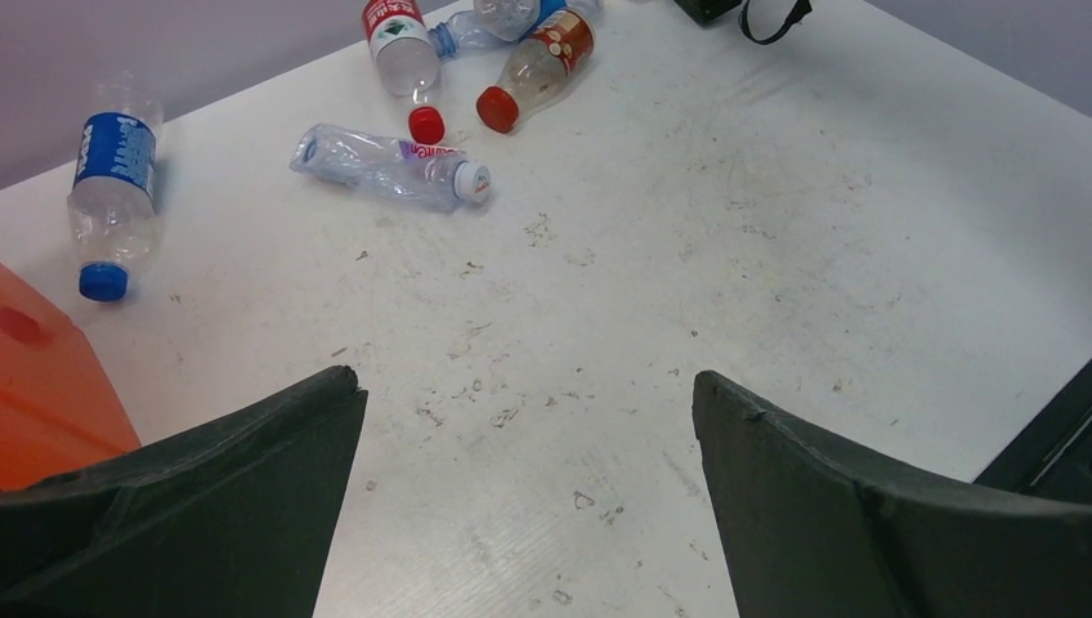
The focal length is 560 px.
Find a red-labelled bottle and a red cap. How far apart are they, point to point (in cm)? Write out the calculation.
Red-labelled bottle: at (551, 52), depth ≈ 53.6 cm
Red cap: at (498, 110), depth ≈ 52.4 cm
Gap across the image ≈ 7.9 cm
Depth gap = 53.6 - 52.4 = 1.2 cm
Total distance = √(gap across the image² + depth gap²) = √(7.9² + 1.2²) = 8.0 cm
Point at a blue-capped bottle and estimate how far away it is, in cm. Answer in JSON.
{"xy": [115, 224], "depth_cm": 46.2}
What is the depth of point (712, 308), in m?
0.44
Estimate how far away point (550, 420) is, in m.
0.40
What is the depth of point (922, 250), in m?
0.47
